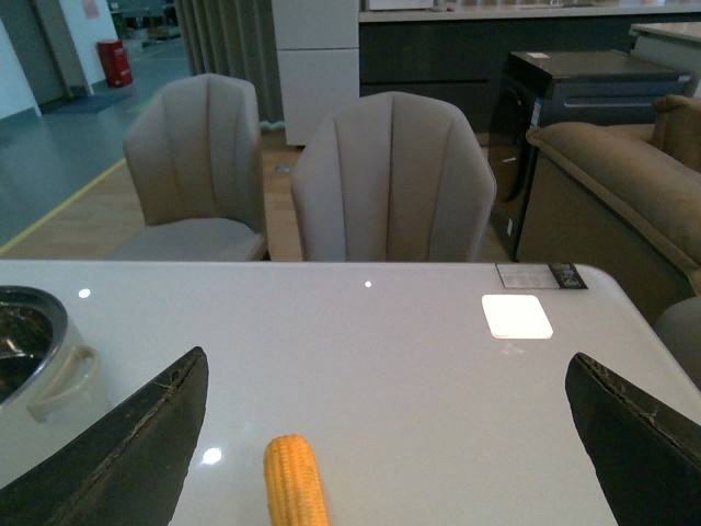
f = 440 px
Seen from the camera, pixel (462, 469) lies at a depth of 45.4 centimeters.
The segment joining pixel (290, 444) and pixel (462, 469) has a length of 18.4 centimeters.
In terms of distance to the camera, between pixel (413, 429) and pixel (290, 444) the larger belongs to pixel (413, 429).
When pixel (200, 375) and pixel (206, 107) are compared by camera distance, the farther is pixel (206, 107).
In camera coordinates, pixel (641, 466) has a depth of 7.8 centimeters.
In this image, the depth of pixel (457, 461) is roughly 46.3 centimeters.
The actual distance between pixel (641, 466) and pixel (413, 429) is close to 44.7 centimeters.
